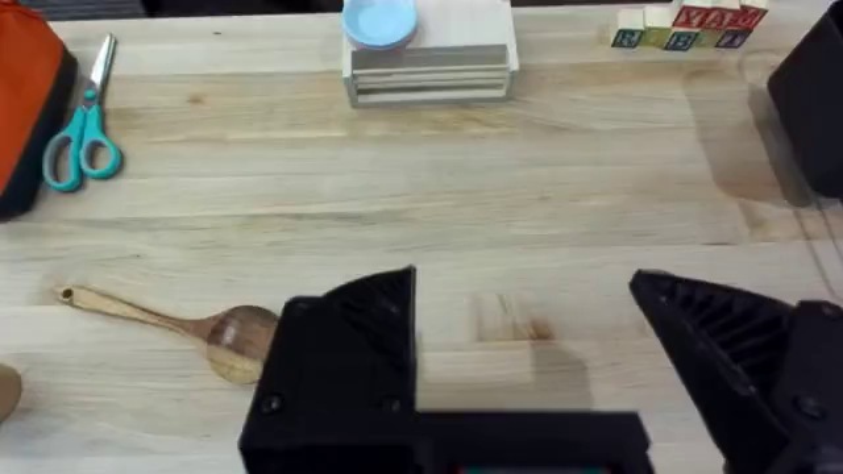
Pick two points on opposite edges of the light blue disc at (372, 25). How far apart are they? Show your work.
Physical size ≈ 7.8 cm
Edges: (343, 25), (416, 25)
Apparent size = 416 - 343 = 73 px
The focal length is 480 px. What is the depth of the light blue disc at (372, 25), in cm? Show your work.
Distance = focal length × physical size / apparent size = 480 × 7.8 / 73 = 51.3 cm
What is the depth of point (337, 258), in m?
0.484
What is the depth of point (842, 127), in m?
0.414
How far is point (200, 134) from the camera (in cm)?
53.8
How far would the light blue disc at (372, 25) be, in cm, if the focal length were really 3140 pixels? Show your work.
Distance = focal length × physical size / apparent size = 3140 × 7.8 / 73 = 335.5 cm
